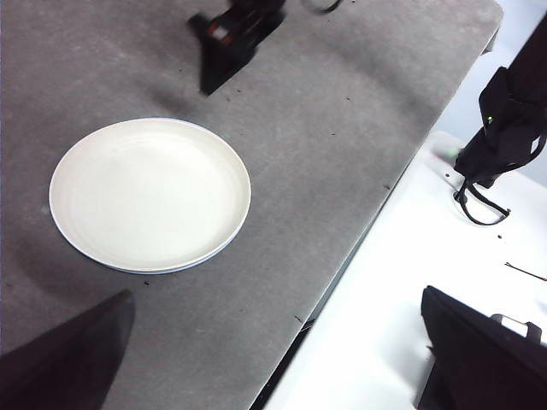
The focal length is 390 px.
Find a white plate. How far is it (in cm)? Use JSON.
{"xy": [149, 195], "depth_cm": 43.9}
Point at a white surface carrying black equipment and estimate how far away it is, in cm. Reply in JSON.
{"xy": [500, 129], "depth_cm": 45.0}
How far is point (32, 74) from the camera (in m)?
0.502
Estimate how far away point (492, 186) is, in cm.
54.5
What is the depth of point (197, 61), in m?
0.570
